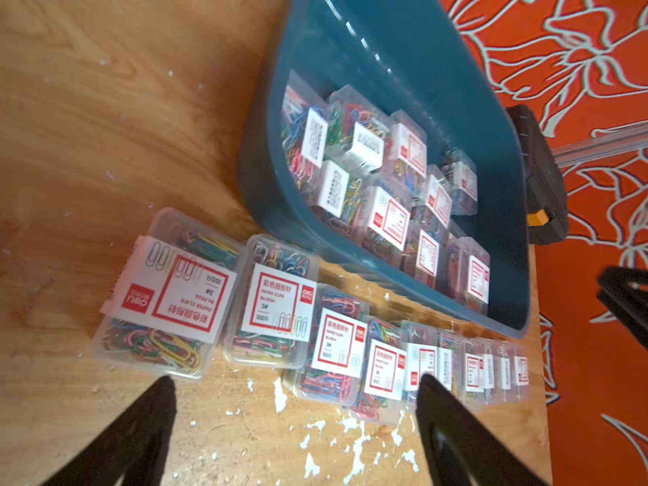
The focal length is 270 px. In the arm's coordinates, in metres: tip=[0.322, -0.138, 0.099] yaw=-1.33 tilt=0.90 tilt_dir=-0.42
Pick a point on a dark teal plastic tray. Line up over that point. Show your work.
Dark teal plastic tray: at (389, 47)
Spot straight below the gripper: (225, 358)
Offset right in the picture ≈ 0.160 m
Offset up in the picture ≈ 0.261 m
Picture right, in the arm's axes = (cos(yaw), sin(yaw)) = (cos(-1.33), sin(-1.33)) = (0.238, -0.971)
Picture up, in the arm's axes = (-sin(yaw), cos(yaw)) = (0.971, 0.238)
Move = offset right × picture right + offset up × picture up = 0.160 × (0.238, -0.971) + 0.261 × (0.971, 0.238) = (0.292, -0.093) m
Target = tip + move = (0.322, -0.138) + (0.292, -0.093) = (0.614, -0.231) m
Distance to move = √(0.292² + (-0.093)²) = 0.306 m
Already lined up (within 0.02 m)? 0.306 ≥ 0.02, so no
